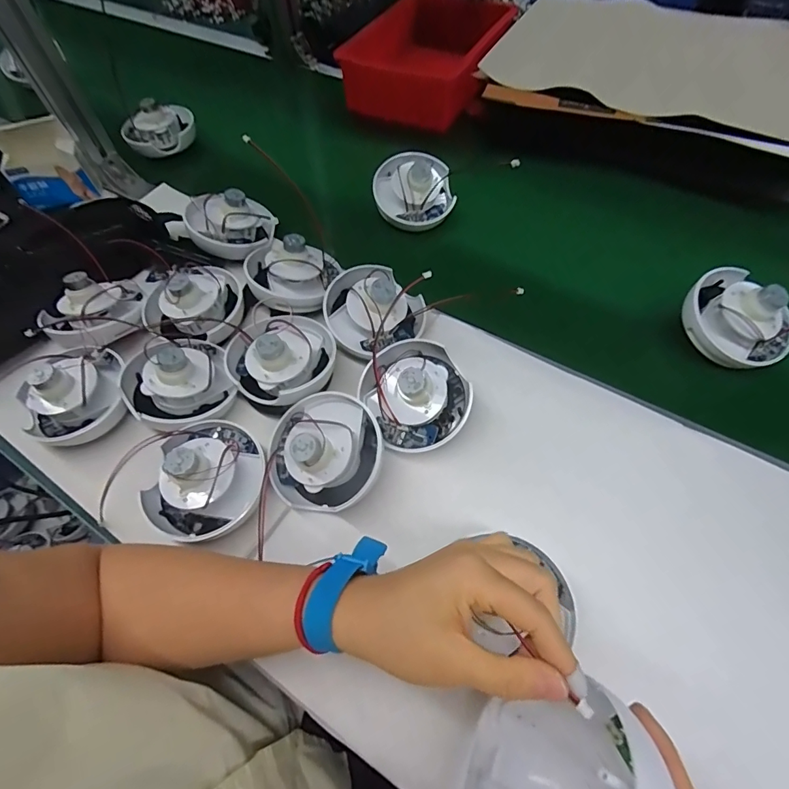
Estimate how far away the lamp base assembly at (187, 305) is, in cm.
47.6
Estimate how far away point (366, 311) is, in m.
0.43
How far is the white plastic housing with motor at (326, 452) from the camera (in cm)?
40.1
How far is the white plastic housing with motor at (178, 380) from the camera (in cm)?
42.4
